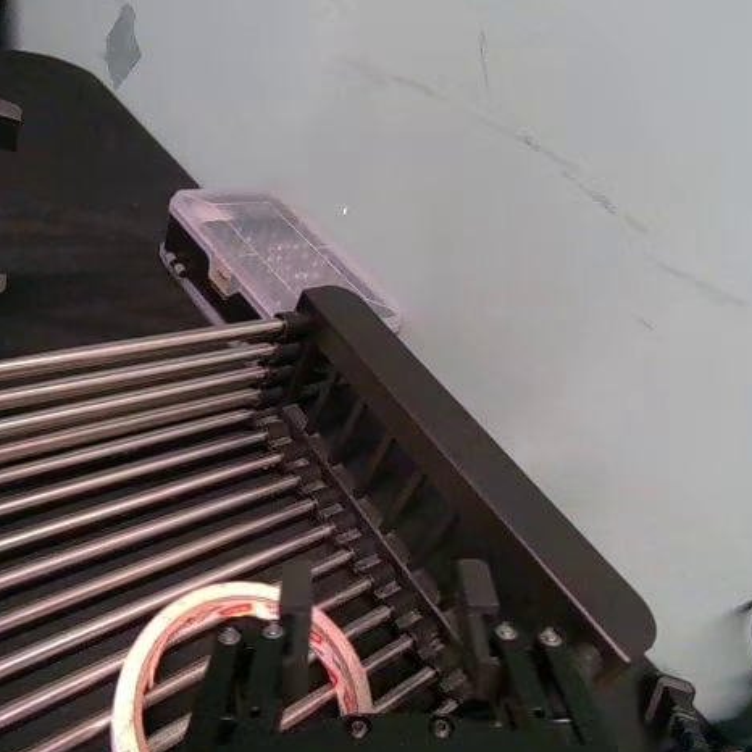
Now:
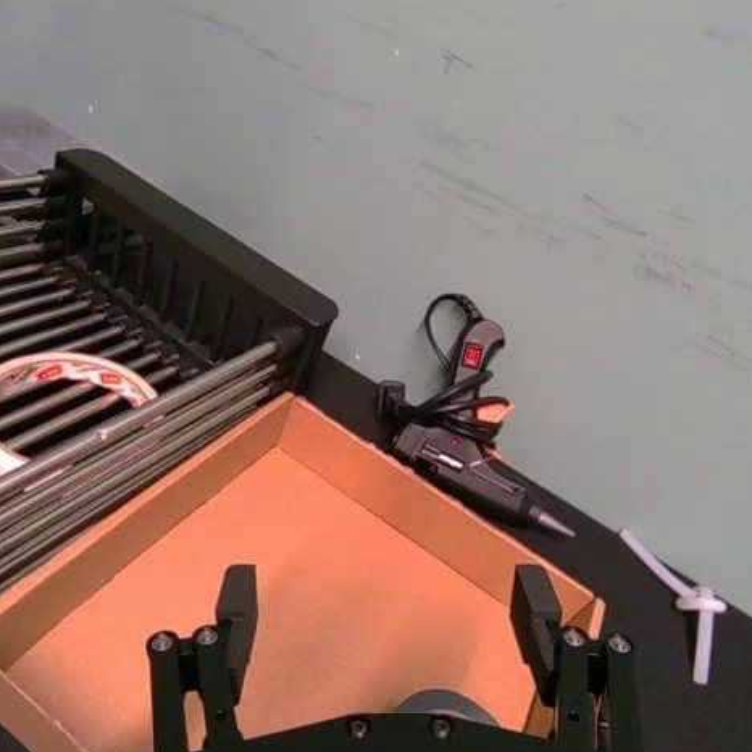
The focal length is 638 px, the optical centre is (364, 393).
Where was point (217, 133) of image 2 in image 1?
[495, 278]
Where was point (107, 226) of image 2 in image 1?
[344, 392]
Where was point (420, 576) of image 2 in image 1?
out of view
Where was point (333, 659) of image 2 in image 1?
out of view
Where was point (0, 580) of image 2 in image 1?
out of view
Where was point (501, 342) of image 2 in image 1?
out of view
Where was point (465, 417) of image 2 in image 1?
out of view
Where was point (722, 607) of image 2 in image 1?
out of view
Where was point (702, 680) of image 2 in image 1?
out of view
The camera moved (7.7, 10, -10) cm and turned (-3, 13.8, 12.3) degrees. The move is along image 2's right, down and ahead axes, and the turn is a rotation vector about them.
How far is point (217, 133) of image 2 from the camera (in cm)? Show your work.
Same point in image 1: (495, 278)
Lens distortion: small
Without the rotation = (495, 278) rotated by (3, -13.8, -12.3) degrees = (310, 236)
Parallax in y = 236 − 133 = 103 px
Pixels from centre = 236 − 393 = -157 px
Depth = (focal length × move down − pixels from centre × move ahead) ÷ parallax = (638 × 10 − (-157) × (-10)) ÷ 103 = (6380 − 1570) ÷ 103 = 4810 ÷ 103 = 46.7 cm
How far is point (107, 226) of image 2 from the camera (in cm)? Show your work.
Same point in image 1: (344, 392)
Lens distortion: small
Without the rotation = (344, 392) rotated by (3, -13.8, -12.3) degrees = (184, 379)
Parallax in y = 379 − 226 = 153 px
Pixels from centre = 379 − 393 = -14 px
Depth = (focal length × move down − pixels from centre × move ahead) ÷ parallax = (638 × 10 − (-14) × (-10)) ÷ 153 = (6380 − 140) ÷ 153 = 6240 ÷ 153 = 40.8 cm
